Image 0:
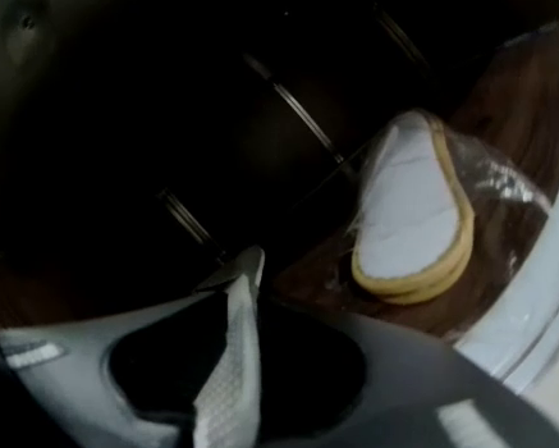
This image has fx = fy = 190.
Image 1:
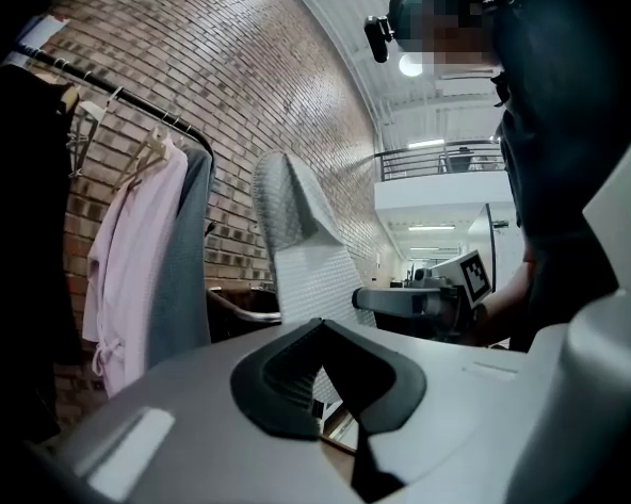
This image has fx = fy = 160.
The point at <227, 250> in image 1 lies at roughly 693 millimeters from the camera.
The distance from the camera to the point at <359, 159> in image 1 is 2317 millimeters.
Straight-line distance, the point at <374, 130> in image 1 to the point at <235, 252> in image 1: 4864 millimeters.
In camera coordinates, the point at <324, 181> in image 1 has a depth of 1403 millimeters.
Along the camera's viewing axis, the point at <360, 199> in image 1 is 2304 millimeters out.
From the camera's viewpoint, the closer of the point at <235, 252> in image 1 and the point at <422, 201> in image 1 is the point at <235, 252> in image 1.
